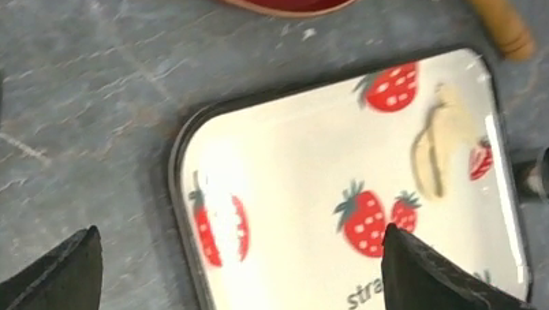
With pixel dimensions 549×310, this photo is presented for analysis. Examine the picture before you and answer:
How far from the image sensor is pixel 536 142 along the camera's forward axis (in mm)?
630

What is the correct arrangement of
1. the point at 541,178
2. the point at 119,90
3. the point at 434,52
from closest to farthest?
1. the point at 119,90
2. the point at 434,52
3. the point at 541,178

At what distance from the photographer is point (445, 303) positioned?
100 millimetres

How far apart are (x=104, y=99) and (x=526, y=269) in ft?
1.477

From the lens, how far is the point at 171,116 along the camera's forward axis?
35.0 cm

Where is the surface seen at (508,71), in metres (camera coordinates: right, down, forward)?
(0.234, -0.083, 0.603)

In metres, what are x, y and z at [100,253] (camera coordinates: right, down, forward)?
(-0.039, 0.022, 0.132)

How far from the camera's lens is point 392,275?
0.458ft

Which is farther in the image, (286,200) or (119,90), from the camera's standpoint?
(286,200)

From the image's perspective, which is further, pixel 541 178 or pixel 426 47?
pixel 541 178

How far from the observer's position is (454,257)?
517 millimetres

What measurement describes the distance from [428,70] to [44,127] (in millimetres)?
326

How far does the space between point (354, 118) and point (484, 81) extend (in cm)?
17.3

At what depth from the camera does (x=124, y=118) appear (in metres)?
0.330

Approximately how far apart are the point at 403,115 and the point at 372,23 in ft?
0.254

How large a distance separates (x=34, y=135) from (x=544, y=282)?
0.537 meters

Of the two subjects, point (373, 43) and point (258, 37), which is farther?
point (373, 43)

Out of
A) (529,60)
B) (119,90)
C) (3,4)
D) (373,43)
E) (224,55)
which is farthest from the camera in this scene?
(529,60)

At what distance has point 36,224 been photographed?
29.5cm

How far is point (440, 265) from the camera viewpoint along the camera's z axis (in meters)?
0.118

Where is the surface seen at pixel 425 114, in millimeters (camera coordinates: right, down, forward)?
(126, -34, 502)

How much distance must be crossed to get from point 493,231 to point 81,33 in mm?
414

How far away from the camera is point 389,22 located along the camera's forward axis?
1.598ft
